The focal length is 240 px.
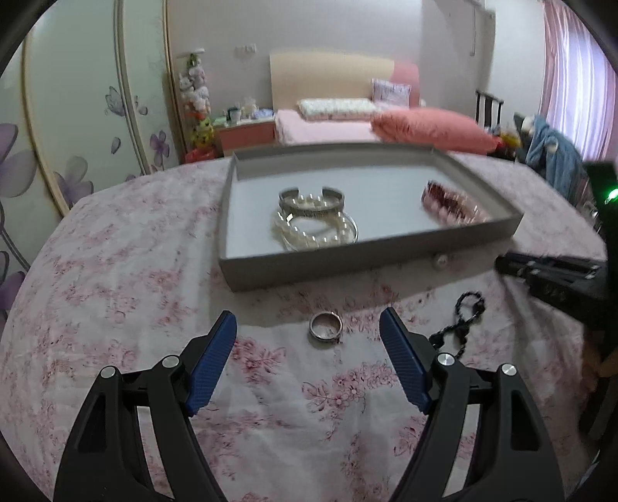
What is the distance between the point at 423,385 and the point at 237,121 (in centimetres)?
203.9

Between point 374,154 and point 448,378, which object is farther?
point 374,154

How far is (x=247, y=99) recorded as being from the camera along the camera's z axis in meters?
1.771

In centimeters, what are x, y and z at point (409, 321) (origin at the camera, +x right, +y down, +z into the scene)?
(7.1, 4.9, 15.1)

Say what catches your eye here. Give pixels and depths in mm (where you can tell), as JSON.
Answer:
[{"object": "silver ring", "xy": [326, 331]}, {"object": "black bead bracelet", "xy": [461, 320]}, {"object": "tray", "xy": [347, 266], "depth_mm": 175}]

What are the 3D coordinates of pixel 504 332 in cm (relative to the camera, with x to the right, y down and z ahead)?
(15.6, 6.5, 13.3)

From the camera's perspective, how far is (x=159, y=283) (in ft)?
0.577

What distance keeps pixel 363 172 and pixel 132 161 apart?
55.20 inches

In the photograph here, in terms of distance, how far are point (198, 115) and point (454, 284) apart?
6.980ft

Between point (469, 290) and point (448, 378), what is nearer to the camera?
point (448, 378)

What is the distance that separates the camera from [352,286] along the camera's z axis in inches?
6.89

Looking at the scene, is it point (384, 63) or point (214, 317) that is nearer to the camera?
point (214, 317)

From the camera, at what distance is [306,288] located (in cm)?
17.4

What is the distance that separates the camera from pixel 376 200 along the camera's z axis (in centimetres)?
25.9

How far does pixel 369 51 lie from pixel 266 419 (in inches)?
100.32

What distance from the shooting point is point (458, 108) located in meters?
2.067

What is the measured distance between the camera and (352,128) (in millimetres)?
1463

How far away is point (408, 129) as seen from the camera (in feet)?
3.405
